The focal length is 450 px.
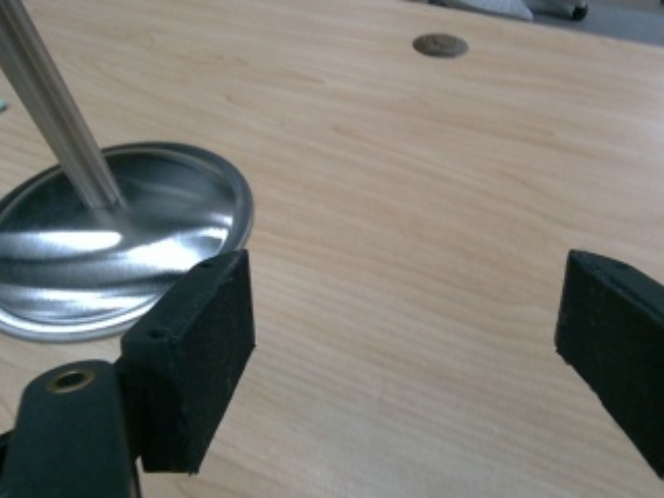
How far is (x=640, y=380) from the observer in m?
0.072

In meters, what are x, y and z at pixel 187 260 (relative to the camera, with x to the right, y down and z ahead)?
(-0.071, 0.006, 0.229)

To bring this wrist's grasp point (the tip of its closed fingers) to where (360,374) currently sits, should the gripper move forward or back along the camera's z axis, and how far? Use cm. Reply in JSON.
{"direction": "forward", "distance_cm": 7.8}

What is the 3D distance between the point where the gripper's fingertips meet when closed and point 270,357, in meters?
0.104

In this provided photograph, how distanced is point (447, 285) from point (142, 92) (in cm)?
27.6

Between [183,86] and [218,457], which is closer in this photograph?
[218,457]

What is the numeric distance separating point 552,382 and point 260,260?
14.8 centimetres

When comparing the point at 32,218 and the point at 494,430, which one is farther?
the point at 32,218

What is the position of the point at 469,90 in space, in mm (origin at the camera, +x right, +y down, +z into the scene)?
(106, -122, 339)

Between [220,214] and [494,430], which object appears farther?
[220,214]

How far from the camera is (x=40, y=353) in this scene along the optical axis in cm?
20.5

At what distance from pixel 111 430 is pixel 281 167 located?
24.0 cm

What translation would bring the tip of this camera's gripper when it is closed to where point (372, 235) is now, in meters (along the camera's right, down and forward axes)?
(0.005, -0.014, 0.131)

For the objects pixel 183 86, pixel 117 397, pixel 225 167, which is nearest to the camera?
pixel 117 397

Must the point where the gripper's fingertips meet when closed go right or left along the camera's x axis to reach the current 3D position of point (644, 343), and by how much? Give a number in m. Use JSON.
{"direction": "right", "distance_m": 0.034}

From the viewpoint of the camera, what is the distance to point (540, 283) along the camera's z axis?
8.50 inches

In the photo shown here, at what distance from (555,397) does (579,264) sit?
115mm

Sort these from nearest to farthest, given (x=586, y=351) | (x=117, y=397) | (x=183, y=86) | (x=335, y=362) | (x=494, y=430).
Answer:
(x=117, y=397) < (x=586, y=351) < (x=494, y=430) < (x=335, y=362) < (x=183, y=86)

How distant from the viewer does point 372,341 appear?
200 mm

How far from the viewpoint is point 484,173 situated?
27.3 centimetres

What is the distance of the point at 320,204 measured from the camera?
26.1 centimetres

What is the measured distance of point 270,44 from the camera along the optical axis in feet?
1.308

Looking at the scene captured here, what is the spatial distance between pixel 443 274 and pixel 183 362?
17.2 centimetres

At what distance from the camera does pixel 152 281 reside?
222 millimetres

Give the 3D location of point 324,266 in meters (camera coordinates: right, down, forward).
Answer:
(-0.003, 0.009, 0.229)

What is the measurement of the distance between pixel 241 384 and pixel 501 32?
1.269ft

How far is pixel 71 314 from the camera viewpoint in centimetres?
21.4
